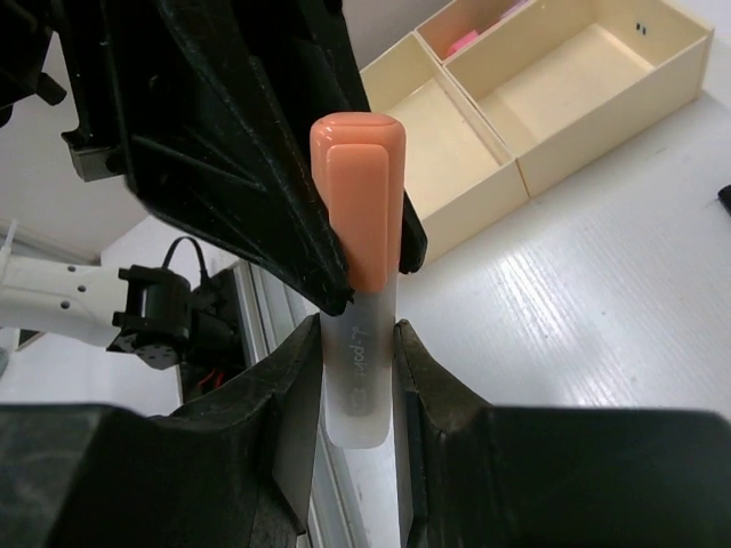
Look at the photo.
camera depth of pixel (276, 454): 7.7 cm
depth to pixel (674, 78): 35.5 cm
pixel (464, 329) depth estimate: 41.0 cm
distance camera to pixel (237, 122): 11.0 cm
